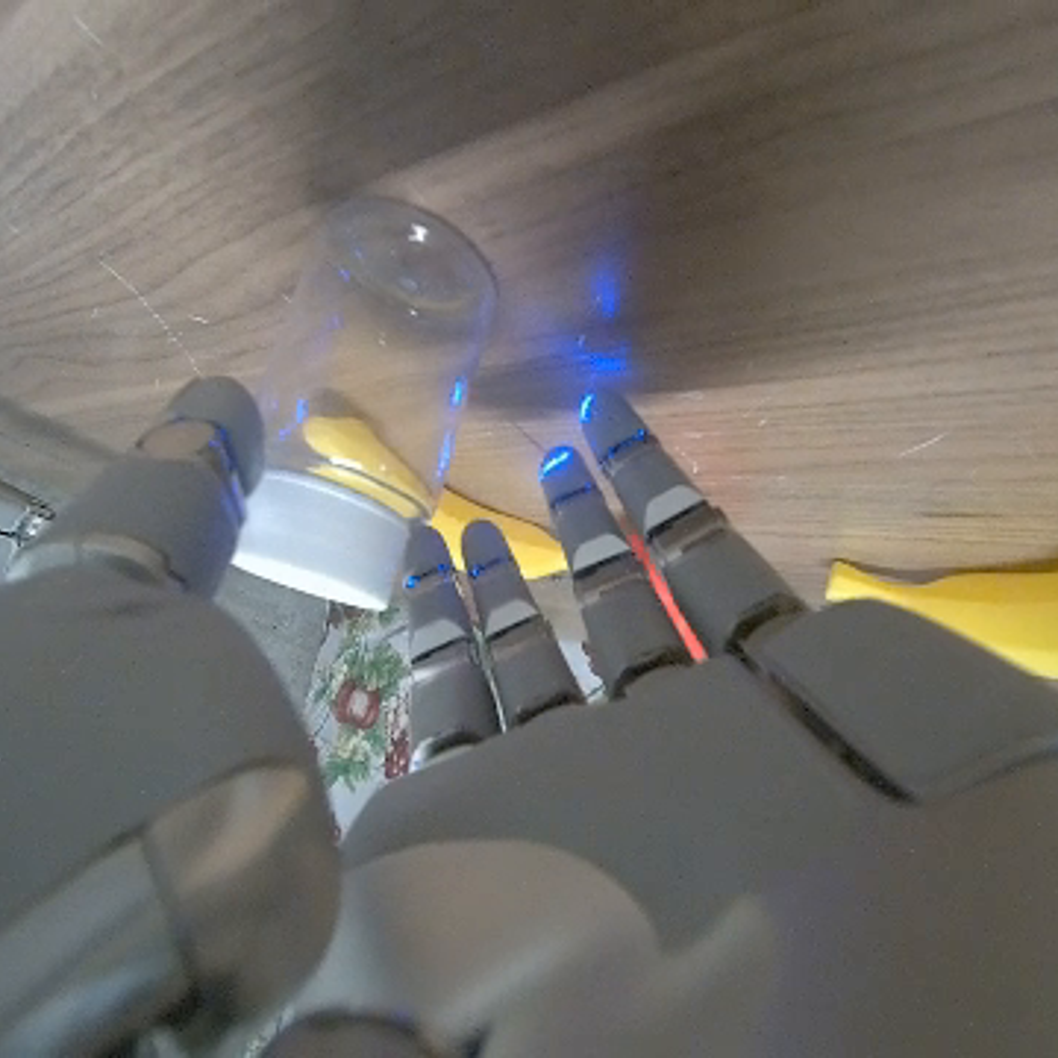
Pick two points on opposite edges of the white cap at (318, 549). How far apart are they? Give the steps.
Real size ≈ 2.0 cm
Edges: (305, 589), (339, 486)
Size in pixels = √((339 - 305)² + (589 - 486)²) = 108 px
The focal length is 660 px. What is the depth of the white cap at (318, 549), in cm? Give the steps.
Depth = focal length · real size / size in pixels = 660 · 2.0 / 108 = 12.2 cm
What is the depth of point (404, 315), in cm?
13.4
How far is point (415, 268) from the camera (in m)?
0.136
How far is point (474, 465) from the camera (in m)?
0.291
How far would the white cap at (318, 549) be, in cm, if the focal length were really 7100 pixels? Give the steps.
Depth = focal length · real size / size in pixels = 7100 · 2.0 / 108 = 131.5 cm
